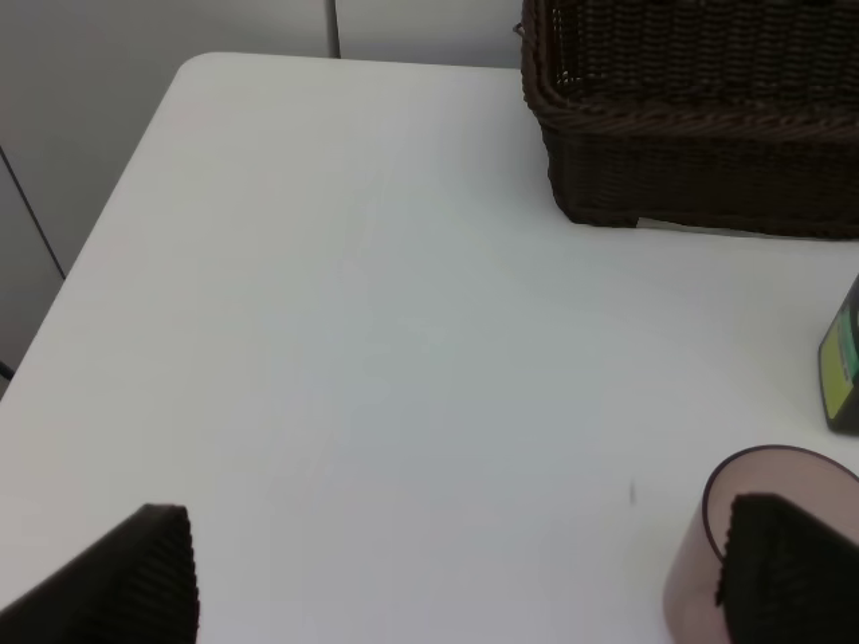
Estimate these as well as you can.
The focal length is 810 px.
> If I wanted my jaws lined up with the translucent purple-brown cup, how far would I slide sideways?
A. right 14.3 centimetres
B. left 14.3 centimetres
A
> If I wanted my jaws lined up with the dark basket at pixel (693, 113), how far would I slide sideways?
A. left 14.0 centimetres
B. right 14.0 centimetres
B
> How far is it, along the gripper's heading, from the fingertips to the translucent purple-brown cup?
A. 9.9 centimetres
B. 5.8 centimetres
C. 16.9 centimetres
C
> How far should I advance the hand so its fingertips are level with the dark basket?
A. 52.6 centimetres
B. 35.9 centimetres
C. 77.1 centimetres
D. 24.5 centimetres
B
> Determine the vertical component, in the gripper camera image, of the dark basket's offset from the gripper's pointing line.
up 0.7 centimetres
